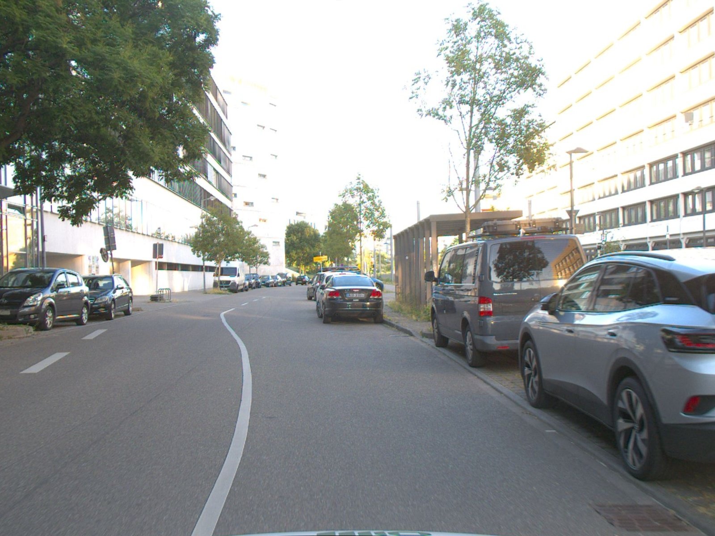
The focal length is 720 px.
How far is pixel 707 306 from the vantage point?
4.85 metres

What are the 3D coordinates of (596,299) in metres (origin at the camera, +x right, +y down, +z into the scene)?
(2.14, 0.27, 6.54)

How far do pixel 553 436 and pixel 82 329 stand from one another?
15.9m

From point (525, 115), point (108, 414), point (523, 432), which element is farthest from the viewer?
point (525, 115)

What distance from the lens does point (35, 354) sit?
530 inches

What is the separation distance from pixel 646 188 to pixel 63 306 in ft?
191

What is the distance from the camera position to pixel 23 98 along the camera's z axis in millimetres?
19555

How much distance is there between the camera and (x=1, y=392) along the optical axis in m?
9.09

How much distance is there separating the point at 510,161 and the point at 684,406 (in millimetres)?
13540

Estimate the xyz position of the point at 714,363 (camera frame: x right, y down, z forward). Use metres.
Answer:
(2.26, 0.58, 4.65)

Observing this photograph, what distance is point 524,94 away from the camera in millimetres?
16048

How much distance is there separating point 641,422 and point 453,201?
12312 millimetres

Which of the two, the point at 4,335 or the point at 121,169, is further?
the point at 121,169

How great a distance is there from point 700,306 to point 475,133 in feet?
36.6

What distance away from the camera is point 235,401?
8443 mm

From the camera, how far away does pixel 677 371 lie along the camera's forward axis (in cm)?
482

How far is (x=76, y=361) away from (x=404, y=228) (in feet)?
49.9

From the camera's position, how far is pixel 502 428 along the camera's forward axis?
280 inches

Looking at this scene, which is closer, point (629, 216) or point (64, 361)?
point (64, 361)

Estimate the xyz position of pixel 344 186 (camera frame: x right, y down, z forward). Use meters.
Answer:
(-0.80, -4.76, 44.34)

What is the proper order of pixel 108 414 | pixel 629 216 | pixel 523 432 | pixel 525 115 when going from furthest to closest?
1. pixel 629 216
2. pixel 525 115
3. pixel 108 414
4. pixel 523 432

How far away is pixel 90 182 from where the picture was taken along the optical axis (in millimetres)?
19899

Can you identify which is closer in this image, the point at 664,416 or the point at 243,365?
the point at 664,416
